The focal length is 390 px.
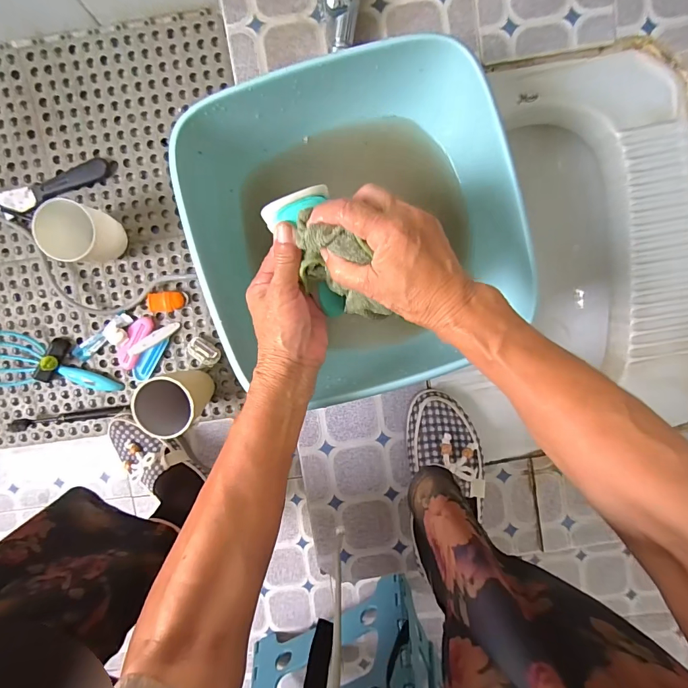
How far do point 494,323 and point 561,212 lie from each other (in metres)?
0.41

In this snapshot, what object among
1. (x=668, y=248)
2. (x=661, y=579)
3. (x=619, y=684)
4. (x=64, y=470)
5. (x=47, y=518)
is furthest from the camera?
(x=64, y=470)

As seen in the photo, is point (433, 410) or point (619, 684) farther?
point (433, 410)

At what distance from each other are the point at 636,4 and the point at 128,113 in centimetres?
67.7

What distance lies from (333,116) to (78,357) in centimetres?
51.5

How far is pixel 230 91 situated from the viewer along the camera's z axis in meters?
0.37

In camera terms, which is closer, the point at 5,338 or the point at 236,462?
the point at 236,462

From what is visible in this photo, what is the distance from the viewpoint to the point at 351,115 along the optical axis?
1.453 ft

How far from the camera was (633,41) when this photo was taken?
484 mm

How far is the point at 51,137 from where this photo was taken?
0.57m

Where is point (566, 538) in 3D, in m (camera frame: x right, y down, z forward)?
(0.298, 0.260, 0.524)

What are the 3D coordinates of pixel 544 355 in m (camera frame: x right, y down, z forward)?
(0.139, 0.008, 0.270)

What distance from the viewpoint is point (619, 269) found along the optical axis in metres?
0.53

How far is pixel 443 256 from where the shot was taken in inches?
11.48

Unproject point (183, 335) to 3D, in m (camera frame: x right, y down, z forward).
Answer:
(-0.249, -0.014, 0.605)

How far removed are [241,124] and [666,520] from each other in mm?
482

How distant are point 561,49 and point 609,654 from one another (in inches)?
23.89

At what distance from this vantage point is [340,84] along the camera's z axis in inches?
15.95

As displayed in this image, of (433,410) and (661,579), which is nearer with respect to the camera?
(661,579)

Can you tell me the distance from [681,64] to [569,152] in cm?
14.7

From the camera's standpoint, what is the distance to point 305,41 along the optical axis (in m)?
0.47

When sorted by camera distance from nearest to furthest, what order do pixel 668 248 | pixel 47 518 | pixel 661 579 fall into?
pixel 661 579
pixel 47 518
pixel 668 248

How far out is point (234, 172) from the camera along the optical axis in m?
0.44
